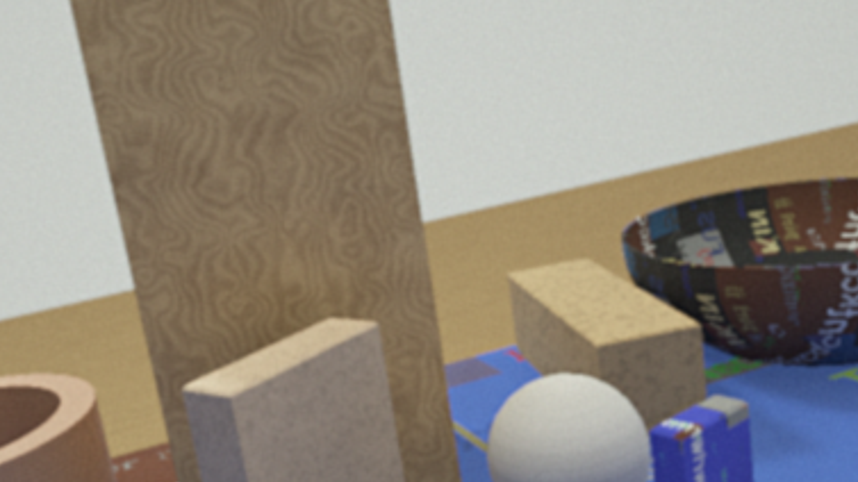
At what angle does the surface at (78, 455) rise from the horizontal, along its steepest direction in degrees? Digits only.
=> 90
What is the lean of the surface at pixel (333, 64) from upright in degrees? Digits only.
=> 0
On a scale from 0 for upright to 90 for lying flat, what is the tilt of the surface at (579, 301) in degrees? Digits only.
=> 90
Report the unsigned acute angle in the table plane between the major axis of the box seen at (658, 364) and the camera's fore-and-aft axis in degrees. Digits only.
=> 9
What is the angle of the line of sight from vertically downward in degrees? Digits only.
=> 78
